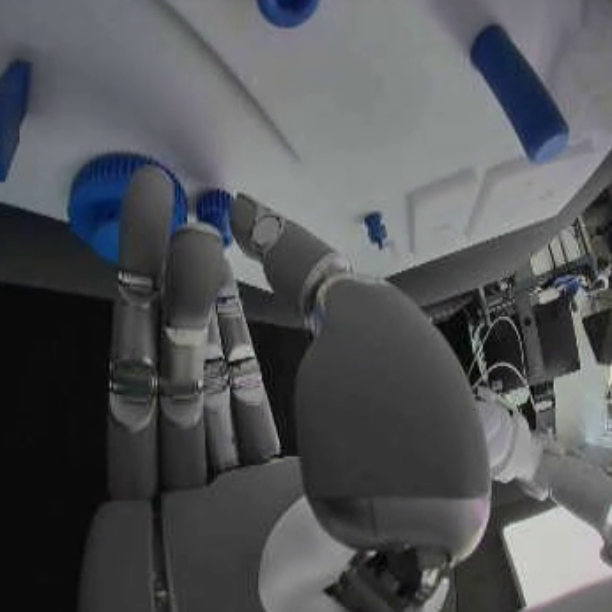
Work out which of the surface at (175, 140) and the surface at (467, 190) is closer to the camera.
Answer:
the surface at (175, 140)
Check if the surface at (450, 198) is closer to camera than the surface at (451, 253). True or false?
Answer:
true
From the surface at (450, 198), how far is the surface at (175, 140) (cm)? Roughly is fine.
Answer:
17 cm
Estimate how far from the lens the surface at (301, 112) is. Answer in cm. Roughly is fine.
Answer:
8 cm
which one is more distant the surface at (365, 202) or the surface at (375, 101)
Answer:
the surface at (365, 202)
